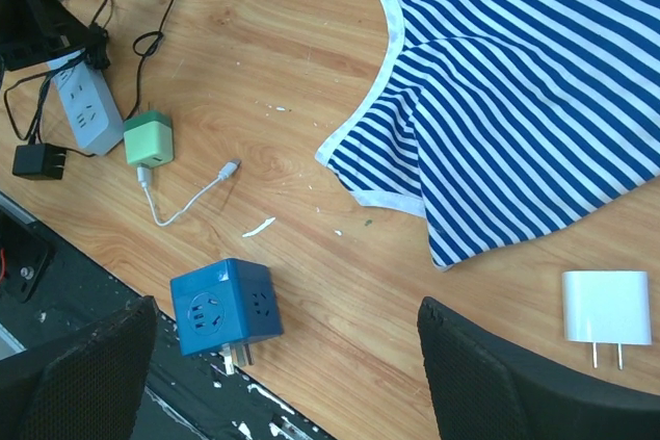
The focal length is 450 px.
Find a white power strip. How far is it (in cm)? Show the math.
Position in the image: (83, 88)
Endpoints: (67, 118), (114, 100)
Size in the image = √((114 − 67)² + (118 − 100)²) = 50 px
Actual size ≈ 5.2 cm
Depth = focal length × actual size / size in the image = 450 × 5.2 / 50 = 46.8 cm
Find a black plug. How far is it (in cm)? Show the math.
Position in the image: (41, 158)
Endpoints: (14, 161), (64, 161)
Size in the image = 64 − 14 = 50 px
Actual size ≈ 5.6 cm
Depth = focal length × actual size / size in the image = 450 × 5.6 / 50 = 50.4 cm
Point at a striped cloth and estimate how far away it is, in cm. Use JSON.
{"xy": [543, 101], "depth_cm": 29.2}
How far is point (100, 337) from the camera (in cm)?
10.8
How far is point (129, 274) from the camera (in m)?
0.434
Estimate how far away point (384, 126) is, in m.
0.333
